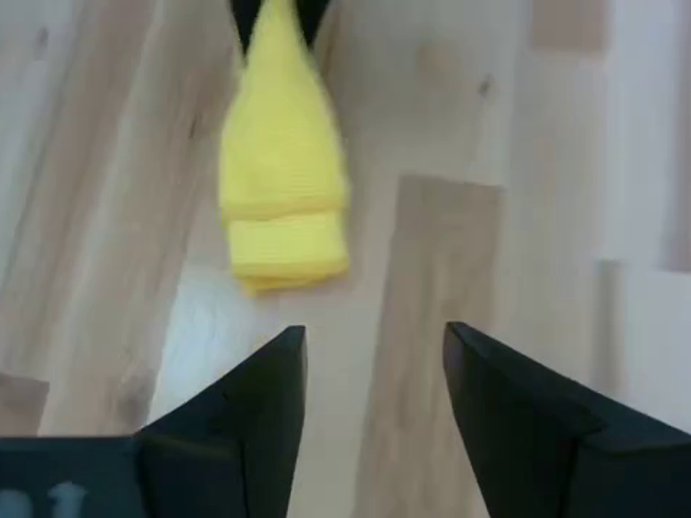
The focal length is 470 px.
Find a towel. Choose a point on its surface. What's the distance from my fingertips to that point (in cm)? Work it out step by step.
Where the fingertips would meet: at (372, 345), depth: about 11.0 cm
Towel: at (282, 171), depth: about 17.1 cm
Forward = object depth - fingertip depth = 17.1 - 11.0 = 6.1 cm
Right of the fingertips: about -2.7 cm
Down from the fingertips: about -5.3 cm
Straight-line distance = sqrt(forward^2 + right^2 + down^2) = sqrt(6.1^2 + (-2.7)^2 + (-5.3)^2) = 8.5 cm
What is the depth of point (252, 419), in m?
0.063
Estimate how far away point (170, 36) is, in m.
0.224
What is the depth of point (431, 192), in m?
0.207
